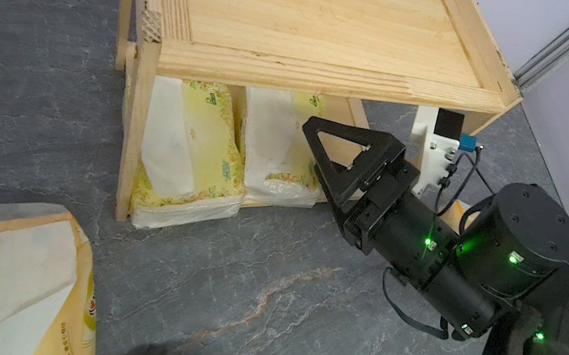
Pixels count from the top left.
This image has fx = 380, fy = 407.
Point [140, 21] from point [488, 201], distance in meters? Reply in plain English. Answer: About 0.235 meters.
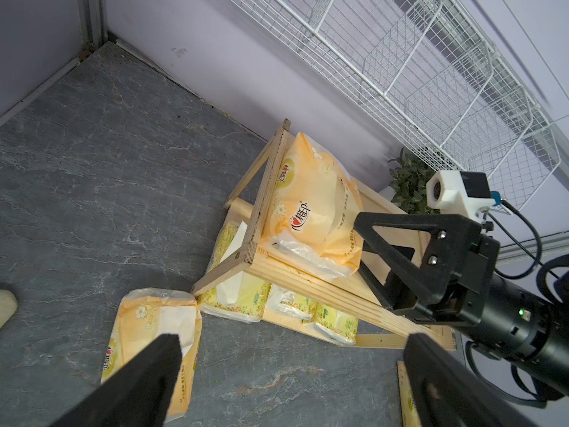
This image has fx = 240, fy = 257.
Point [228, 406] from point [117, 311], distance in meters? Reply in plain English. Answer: About 0.205 meters.
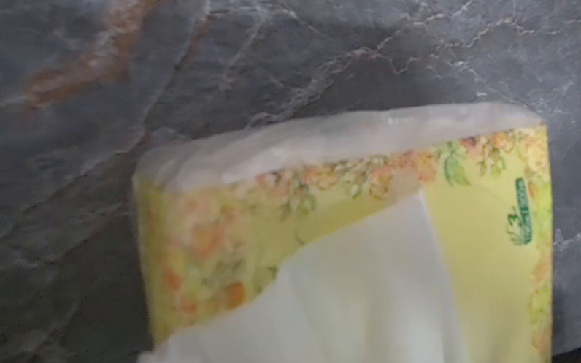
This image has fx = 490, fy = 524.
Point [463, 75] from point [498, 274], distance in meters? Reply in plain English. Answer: About 0.072 meters.
